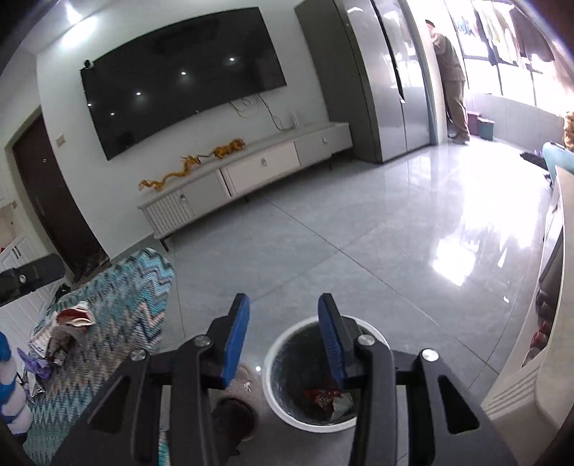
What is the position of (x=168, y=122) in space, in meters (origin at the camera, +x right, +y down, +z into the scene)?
(-0.849, -0.876, 1.286)

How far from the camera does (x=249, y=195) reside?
1825 millimetres

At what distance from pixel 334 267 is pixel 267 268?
1.026ft

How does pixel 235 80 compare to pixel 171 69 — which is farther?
pixel 235 80

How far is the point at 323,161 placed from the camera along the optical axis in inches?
80.07

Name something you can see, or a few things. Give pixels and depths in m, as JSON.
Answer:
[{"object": "bin", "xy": [276, 405], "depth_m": 0.313}]

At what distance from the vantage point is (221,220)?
1.605 metres

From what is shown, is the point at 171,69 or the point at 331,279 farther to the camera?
the point at 171,69

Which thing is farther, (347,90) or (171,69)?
(347,90)

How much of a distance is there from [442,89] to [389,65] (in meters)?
0.953

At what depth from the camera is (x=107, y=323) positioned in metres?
0.291

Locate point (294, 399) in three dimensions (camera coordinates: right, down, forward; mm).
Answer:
(24, 366, 417)

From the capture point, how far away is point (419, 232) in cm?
92.8

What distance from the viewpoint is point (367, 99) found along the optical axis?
1.373 m

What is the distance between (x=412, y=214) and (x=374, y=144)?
86.6 cm

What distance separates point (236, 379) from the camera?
55.5 centimetres

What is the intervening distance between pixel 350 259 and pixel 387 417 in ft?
3.043

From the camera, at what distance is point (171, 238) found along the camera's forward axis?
1621 millimetres
